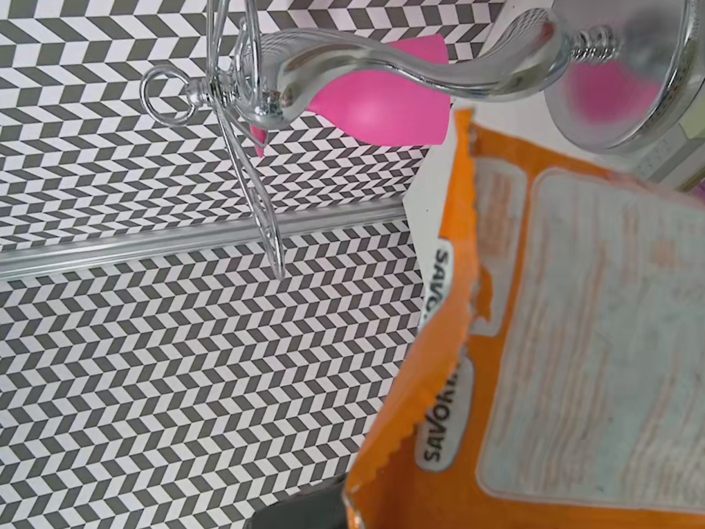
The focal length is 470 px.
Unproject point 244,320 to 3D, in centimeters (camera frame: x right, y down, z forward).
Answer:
(-18.4, 9.2, 78.4)

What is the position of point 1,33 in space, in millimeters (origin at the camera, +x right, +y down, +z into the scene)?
(-306, -186, 404)

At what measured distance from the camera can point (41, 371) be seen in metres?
0.69

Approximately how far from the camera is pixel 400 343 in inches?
32.96

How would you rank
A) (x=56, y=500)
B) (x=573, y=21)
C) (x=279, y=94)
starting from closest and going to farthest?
(x=279, y=94)
(x=573, y=21)
(x=56, y=500)

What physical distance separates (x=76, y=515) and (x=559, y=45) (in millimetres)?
800

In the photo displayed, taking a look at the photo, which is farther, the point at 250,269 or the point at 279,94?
the point at 250,269

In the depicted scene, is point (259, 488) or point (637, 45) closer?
point (637, 45)

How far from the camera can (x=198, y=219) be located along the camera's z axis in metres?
0.79

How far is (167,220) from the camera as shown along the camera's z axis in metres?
0.77

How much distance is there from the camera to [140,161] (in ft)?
2.00

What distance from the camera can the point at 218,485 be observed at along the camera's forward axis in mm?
704

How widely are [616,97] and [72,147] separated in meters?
0.57

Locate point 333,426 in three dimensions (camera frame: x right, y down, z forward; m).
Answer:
(-0.031, 0.258, 0.770)

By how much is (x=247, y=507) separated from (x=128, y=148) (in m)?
0.52

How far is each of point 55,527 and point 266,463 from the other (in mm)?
316

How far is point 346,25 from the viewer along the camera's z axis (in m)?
0.49

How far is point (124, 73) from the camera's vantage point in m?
0.48

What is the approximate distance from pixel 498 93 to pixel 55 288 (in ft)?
2.35

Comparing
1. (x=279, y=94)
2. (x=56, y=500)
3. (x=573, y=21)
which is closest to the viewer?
(x=279, y=94)

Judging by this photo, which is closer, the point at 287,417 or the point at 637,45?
the point at 637,45

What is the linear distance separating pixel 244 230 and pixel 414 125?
0.48m

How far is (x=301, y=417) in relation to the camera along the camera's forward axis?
2.496 ft
